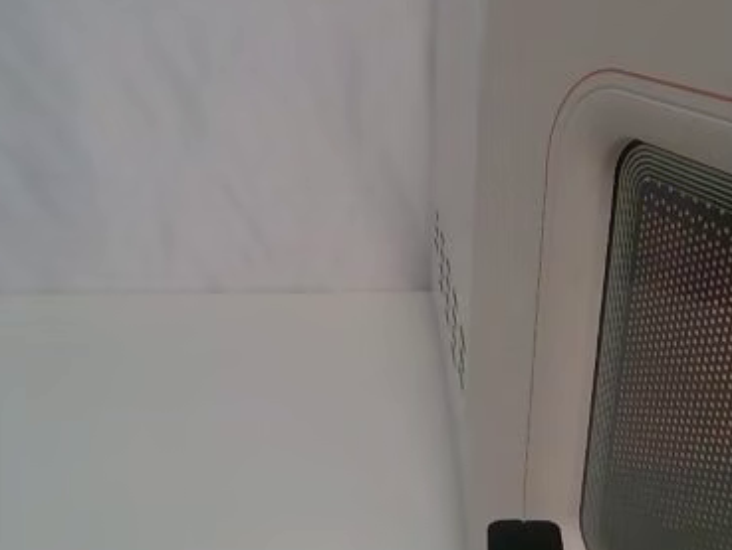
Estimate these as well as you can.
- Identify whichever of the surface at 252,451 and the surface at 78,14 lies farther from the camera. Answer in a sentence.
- Ranking the surface at 252,451 and the surface at 78,14 by depth, the farther comes out as the surface at 78,14.
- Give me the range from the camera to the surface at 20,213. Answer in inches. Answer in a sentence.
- The z-distance from the camera to the surface at 20,213 is 22.2 inches.
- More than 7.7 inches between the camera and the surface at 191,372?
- yes
